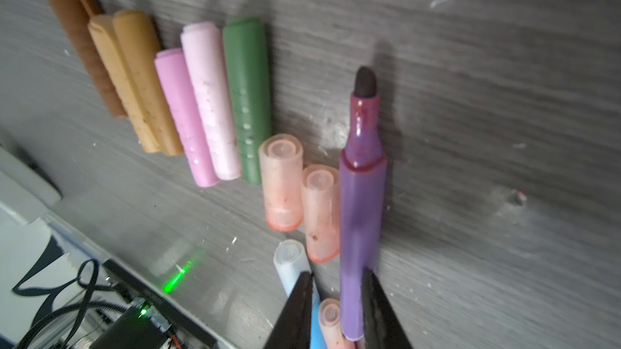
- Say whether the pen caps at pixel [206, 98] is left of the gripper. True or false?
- true
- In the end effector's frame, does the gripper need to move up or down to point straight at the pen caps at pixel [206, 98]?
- up
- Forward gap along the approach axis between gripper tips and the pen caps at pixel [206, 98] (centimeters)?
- ~2.6 cm
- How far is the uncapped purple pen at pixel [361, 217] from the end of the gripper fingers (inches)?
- ~1.2 in
